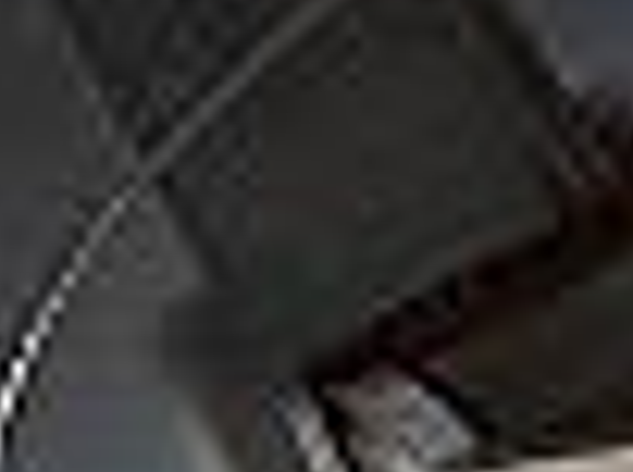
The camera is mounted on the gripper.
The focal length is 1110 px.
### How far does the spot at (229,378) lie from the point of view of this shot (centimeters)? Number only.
43

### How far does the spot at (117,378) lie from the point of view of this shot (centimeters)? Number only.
43

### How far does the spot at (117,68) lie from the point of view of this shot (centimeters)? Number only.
50

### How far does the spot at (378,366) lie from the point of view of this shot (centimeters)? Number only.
43

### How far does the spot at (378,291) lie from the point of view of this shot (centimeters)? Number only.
49

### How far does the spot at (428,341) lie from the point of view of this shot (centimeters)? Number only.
44

